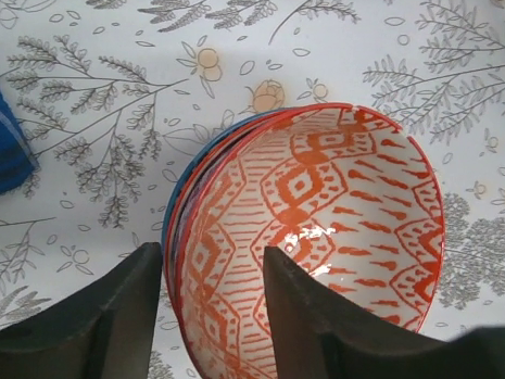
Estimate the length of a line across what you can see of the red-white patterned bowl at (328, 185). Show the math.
Physical size ≈ 11.2 cm
Edges: (181, 330), (430, 168)
Size in the image = √((430 - 181)² + (330 - 168)²) = 297 px
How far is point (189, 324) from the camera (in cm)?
14.8
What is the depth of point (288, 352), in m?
0.093
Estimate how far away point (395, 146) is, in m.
0.162
